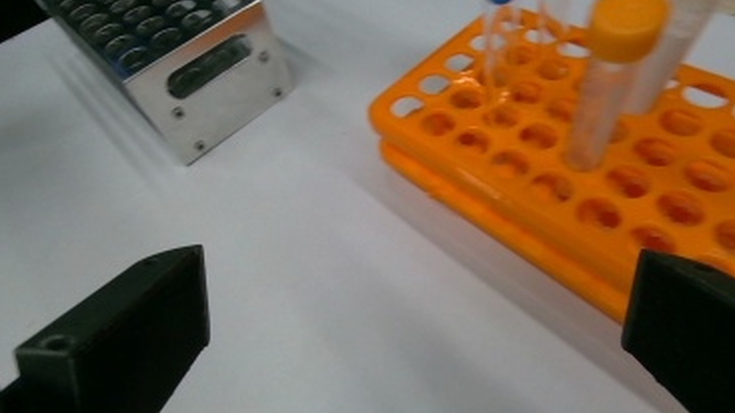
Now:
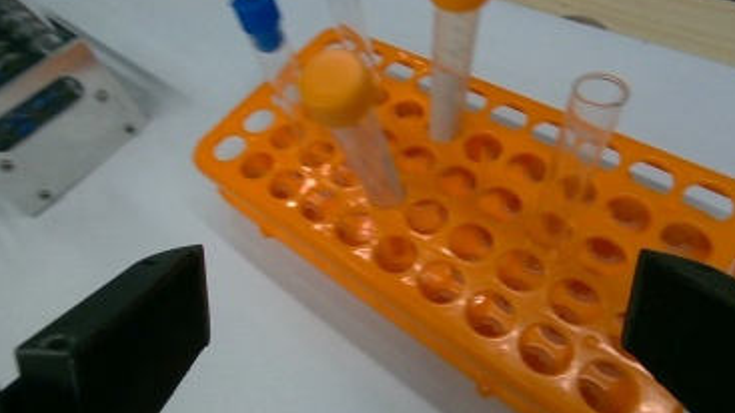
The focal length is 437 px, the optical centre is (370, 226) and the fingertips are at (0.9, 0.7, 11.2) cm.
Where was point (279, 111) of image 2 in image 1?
[453, 77]
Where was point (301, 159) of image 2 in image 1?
[485, 119]
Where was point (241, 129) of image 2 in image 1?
[416, 90]
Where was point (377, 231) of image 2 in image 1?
[573, 193]
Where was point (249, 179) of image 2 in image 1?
[425, 136]
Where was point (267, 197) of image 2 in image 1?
[445, 154]
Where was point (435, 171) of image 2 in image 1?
[630, 141]
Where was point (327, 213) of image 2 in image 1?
[513, 173]
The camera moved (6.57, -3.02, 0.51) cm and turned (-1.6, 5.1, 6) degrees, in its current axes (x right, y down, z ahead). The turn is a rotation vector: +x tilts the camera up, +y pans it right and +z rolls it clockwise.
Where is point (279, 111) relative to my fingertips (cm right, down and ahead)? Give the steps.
Match in image 1: (453, 77)
Lens distortion: small
Without the rotation = (453, 77) rotated by (1.6, -5.1, -6) degrees = (397, 59)
Disparity in x = 397 - 279 = 118 px
Pixels from centre = 397 - 370 = 27 px
Depth = (focal length * move right - pixels from centre * move ahead) / disparity = (437 * 6.57 - 27 * 0.51) / 118 = (2871.09 - 13.77) / 118 = 2857.32 / 118 = 24.2 cm
Right of the camera = (x - centre x) * depth / focal length = (279 - 370) * 24.2 / 437 = -5.0 cm
Down from the camera = (y - centre y) * depth / focal length = (111 - 226) * 24.2 / 437 = -6.4 cm
Offset = (right, down, depth) - fingertips = (-5.0, -6.4, 24.2) - (0.9, 0.7, 11.2) = (-5.9, -7.1, 13.0) cm
If I closed now, would that point be between the fingertips? no
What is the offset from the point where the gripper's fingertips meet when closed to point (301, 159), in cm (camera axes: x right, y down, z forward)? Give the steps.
Match in image 1: (485, 119)
Lens distortion: small
Without the rotation = (485, 119) rotated by (1.6, -5.1, -6) degrees = (433, 99)
Disparity in x = 433 - 301 = 132 px
Pixels from centre = 433 - 370 = 63 px
Depth = (focal length * move right - pixels from centre * move ahead) / disparity = (437 * 6.57 - 63 * 0.51) / 132 = (2871.09 - 32.13) / 132 = 2838.96 / 132 = 21.5 cm
Right of the camera = (x - centre x) * depth / focal length = (301 - 370) * 21.5 / 437 = -3.4 cm
Down from the camera = (y - centre y) * depth / focal length = (159 - 226) * 21.5 / 437 = -3.3 cm
Offset = (right, down, depth) - fingertips = (-3.4, -3.3, 21.5) - (0.9, 0.7, 11.2) = (-4.3, -4.0, 10.3) cm
If I closed now, would that point be between the fingertips? no
